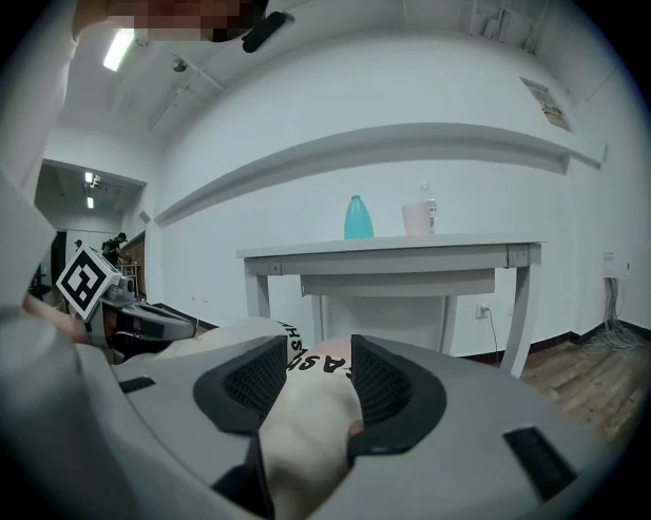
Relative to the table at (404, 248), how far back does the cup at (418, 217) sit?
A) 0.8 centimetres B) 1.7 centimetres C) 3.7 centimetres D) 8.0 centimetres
D
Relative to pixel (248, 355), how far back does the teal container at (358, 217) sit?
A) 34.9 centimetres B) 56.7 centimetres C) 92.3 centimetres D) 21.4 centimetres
A
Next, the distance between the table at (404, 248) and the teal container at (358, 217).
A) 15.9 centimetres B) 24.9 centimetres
A
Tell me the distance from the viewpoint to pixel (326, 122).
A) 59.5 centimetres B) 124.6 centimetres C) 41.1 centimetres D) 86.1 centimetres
D
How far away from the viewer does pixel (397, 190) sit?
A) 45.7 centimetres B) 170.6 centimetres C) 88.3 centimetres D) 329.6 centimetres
C
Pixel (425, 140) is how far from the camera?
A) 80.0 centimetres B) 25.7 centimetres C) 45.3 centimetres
A
